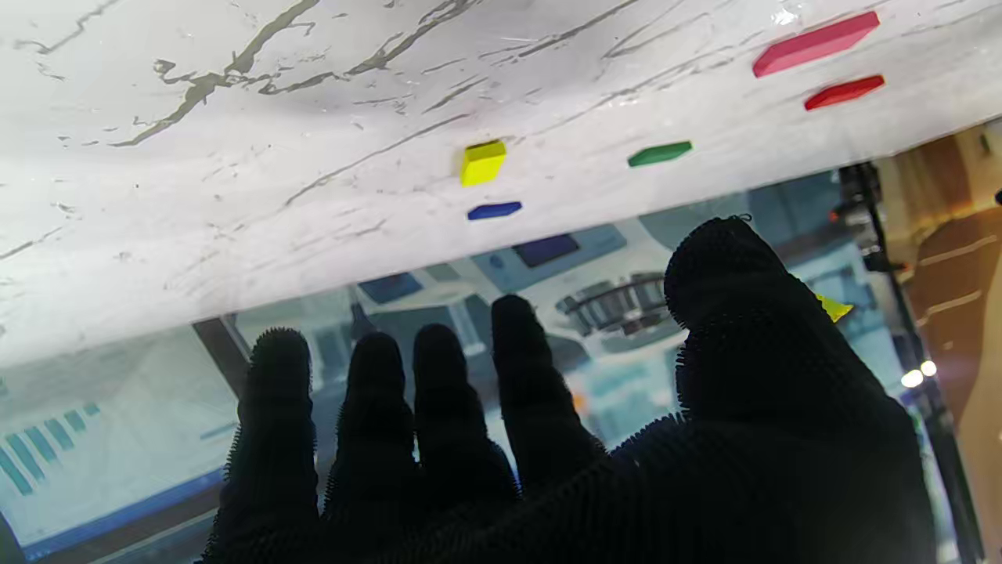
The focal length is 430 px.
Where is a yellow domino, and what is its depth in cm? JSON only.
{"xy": [481, 161], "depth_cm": 19.9}
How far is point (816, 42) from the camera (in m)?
0.18
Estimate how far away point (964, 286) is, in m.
1.14
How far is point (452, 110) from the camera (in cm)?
15.6
